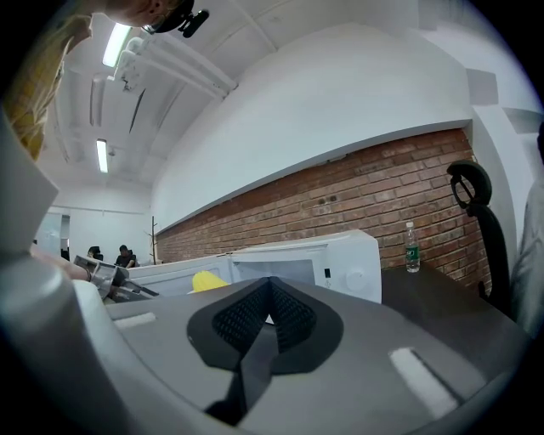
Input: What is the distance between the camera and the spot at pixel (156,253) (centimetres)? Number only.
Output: 282.4
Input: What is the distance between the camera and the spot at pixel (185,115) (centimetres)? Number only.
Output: 152.4
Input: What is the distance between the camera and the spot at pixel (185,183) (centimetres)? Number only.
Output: 146.6
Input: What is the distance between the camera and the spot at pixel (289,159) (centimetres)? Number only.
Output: 71.1
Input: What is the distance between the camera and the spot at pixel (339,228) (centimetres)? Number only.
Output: 66.4
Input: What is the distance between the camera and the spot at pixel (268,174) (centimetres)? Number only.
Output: 78.5
